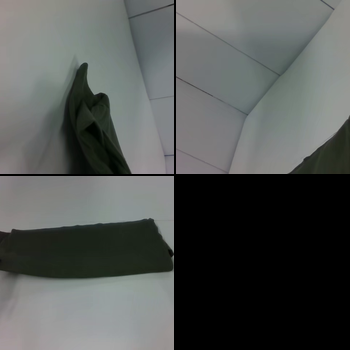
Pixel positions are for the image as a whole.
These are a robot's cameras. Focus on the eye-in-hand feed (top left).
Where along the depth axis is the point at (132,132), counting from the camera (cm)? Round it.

58 cm.

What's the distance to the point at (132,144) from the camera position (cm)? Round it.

55 cm.

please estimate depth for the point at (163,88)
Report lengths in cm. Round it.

100 cm.

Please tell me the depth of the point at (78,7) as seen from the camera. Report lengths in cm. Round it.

37 cm.

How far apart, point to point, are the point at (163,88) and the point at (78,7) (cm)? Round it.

72 cm.

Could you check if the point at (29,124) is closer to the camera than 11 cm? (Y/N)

N.

